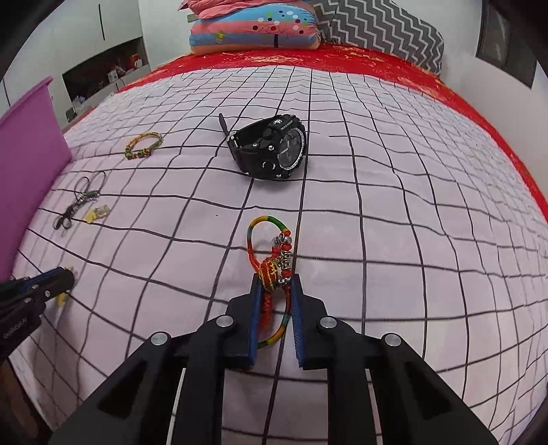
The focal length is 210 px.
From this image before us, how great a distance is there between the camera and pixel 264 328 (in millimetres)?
111

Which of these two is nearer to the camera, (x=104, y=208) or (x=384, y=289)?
(x=384, y=289)

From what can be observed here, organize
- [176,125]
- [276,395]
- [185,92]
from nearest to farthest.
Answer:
[276,395]
[176,125]
[185,92]

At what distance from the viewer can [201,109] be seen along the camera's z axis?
276mm

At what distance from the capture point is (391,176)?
181mm

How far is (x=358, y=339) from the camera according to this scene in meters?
0.065

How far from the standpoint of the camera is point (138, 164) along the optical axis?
20.2 centimetres

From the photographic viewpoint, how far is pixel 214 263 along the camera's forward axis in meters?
0.135

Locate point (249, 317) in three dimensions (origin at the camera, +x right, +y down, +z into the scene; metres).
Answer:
(-0.010, 0.034, 0.080)

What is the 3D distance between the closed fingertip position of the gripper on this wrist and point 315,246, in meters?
0.039

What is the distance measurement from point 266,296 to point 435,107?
62.0 cm

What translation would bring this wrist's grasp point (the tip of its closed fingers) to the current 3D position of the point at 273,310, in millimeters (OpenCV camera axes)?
(-2, 9, -12)

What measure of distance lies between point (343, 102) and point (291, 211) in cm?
25.2

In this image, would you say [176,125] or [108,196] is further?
[176,125]

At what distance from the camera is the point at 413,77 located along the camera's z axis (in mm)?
614

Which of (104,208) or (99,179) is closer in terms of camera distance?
(104,208)

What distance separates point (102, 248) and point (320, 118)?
0.952 feet

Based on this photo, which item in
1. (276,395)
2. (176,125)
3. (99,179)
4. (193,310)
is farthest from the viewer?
(176,125)

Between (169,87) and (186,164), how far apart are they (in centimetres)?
39.7

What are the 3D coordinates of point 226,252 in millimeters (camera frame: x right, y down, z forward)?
(-33, 13, 140)

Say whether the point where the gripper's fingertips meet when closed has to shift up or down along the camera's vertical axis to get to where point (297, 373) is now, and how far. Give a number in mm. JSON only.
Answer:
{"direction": "down", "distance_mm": 40}

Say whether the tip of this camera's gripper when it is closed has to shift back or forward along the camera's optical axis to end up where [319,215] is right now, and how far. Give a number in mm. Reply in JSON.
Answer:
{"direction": "forward", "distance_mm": 26}

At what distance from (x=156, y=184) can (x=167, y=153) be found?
0.053 metres

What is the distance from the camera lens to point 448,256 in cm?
13.2

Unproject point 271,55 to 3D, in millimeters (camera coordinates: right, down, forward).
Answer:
(-15, -702, 610)

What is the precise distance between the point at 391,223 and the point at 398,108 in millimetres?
320

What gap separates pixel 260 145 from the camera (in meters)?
0.152
